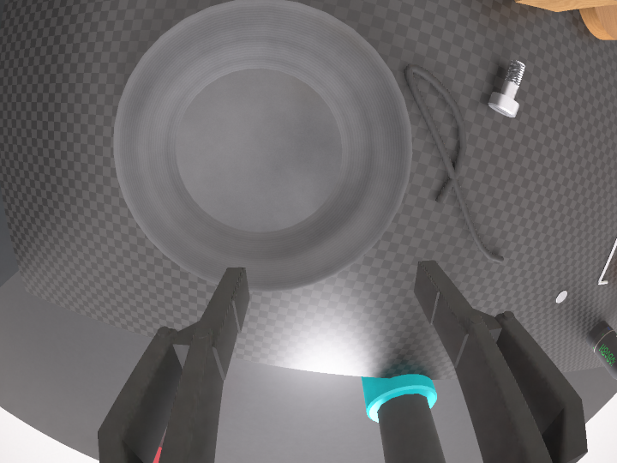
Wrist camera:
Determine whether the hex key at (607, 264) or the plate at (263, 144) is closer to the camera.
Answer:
The plate
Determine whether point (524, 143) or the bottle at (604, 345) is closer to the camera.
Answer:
Point (524, 143)
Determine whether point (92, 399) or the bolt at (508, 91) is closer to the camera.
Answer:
The bolt at (508, 91)
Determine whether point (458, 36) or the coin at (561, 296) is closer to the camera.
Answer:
Point (458, 36)
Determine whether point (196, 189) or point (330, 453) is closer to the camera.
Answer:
Point (196, 189)
